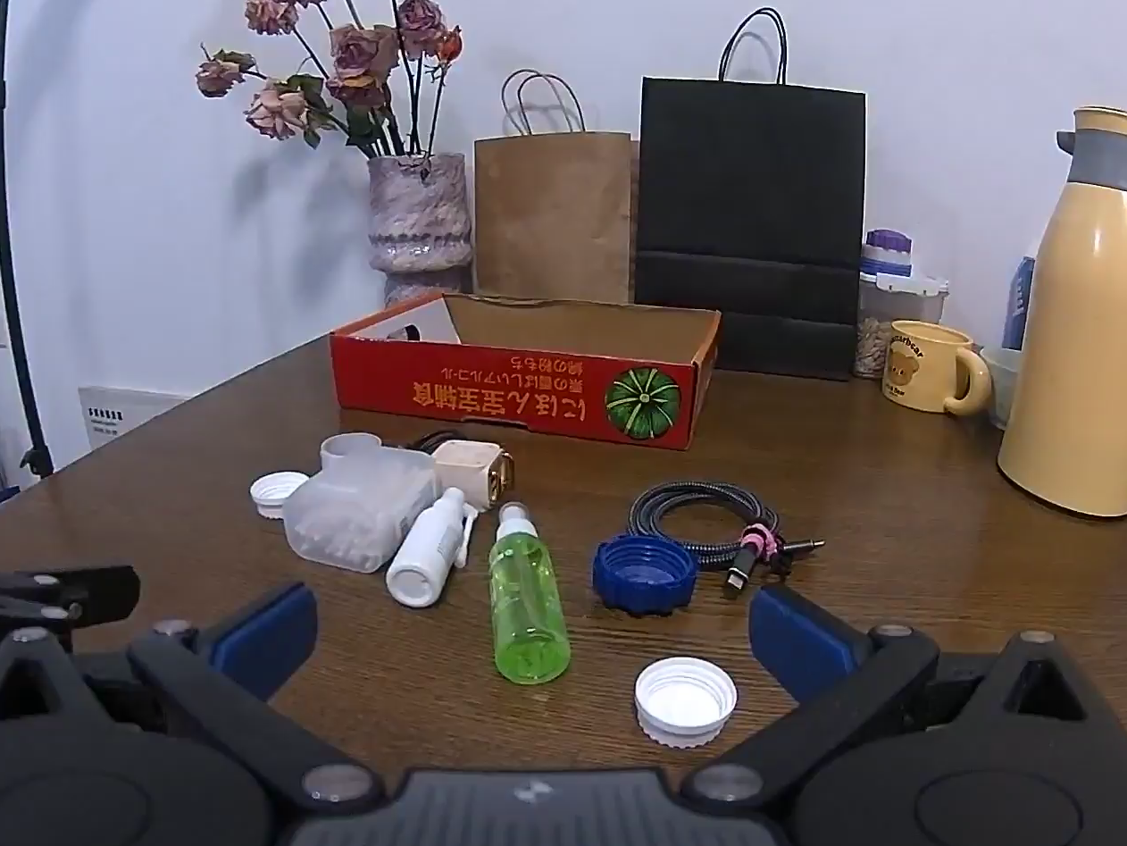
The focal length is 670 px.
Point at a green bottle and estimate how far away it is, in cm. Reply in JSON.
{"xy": [531, 638], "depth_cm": 27.1}
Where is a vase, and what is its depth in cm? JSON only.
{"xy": [422, 222], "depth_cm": 78.2}
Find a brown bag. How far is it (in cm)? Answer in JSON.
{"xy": [551, 195], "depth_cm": 78.7}
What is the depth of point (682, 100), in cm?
66.4
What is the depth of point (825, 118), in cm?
61.9
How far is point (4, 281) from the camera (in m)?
0.735
